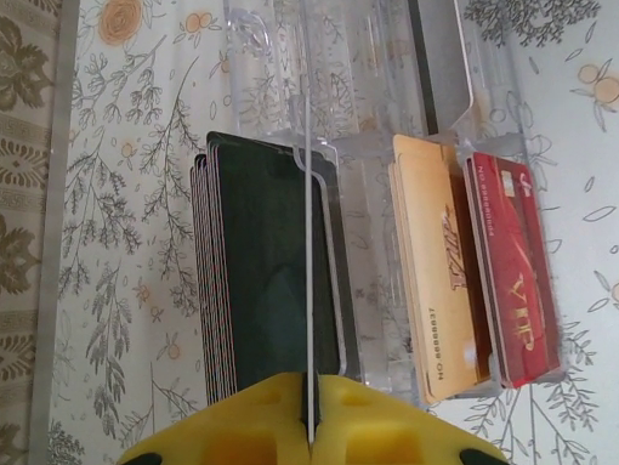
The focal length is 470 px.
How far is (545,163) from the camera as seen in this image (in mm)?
218

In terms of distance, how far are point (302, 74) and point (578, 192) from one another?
0.155m

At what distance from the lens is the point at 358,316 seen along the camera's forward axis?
0.245 metres

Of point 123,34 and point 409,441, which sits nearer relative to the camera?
point 409,441

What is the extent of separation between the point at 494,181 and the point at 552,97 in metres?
0.068

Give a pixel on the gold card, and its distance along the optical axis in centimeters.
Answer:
[437,279], 17.1 centimeters

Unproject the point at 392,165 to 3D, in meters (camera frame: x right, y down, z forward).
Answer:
(0.030, -0.024, 0.170)

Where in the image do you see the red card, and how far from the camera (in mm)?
[512, 279], 179 mm

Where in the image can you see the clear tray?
[347, 44]

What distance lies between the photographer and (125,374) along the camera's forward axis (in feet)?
0.979

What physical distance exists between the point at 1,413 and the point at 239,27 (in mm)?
313

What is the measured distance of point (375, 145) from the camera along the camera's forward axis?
24.9 cm

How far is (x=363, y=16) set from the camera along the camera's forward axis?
258 mm

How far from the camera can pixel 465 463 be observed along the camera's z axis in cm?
6.1

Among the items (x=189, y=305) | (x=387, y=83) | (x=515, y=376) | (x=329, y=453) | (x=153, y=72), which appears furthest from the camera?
(x=153, y=72)

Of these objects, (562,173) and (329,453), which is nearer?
(329,453)

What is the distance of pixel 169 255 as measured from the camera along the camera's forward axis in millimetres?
294

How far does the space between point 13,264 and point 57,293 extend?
0.045 meters

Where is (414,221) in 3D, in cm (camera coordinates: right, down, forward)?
(3.7, -0.4, 16.9)

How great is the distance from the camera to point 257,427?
0.071 meters
